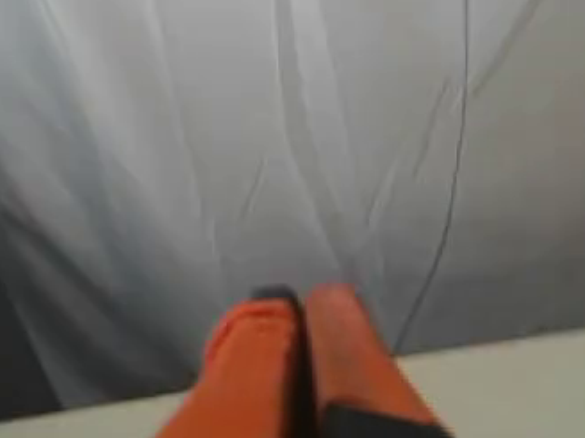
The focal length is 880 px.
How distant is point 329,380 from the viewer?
0.093 meters

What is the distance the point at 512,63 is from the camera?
81.3 cm

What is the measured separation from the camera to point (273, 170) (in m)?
0.836

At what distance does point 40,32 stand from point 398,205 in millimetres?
376

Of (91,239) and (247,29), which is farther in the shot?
(91,239)

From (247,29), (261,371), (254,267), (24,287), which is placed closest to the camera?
(261,371)

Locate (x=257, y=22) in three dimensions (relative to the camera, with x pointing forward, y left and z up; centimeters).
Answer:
(78.7, 3.2, 18.0)

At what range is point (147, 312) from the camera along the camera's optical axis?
3.086ft

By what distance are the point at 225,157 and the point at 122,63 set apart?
131mm

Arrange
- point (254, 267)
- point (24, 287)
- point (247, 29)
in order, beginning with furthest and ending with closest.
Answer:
point (24, 287) > point (254, 267) > point (247, 29)

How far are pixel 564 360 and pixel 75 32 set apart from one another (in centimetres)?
51.2

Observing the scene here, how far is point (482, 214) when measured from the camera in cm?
86.5

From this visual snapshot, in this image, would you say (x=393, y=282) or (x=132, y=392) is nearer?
(x=393, y=282)

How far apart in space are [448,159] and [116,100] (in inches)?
12.60

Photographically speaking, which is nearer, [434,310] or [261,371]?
[261,371]

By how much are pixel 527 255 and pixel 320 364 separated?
0.826 metres

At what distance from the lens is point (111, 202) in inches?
34.17

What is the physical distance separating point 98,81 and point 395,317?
37.6 centimetres

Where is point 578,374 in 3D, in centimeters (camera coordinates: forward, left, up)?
(71.2, -22.5, -12.1)

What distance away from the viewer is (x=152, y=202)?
857 millimetres

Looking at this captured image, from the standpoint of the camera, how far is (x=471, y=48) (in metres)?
0.805

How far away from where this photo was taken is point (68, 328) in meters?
0.990

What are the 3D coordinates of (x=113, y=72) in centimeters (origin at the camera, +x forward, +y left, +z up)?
(80.7, 16.7, 13.6)
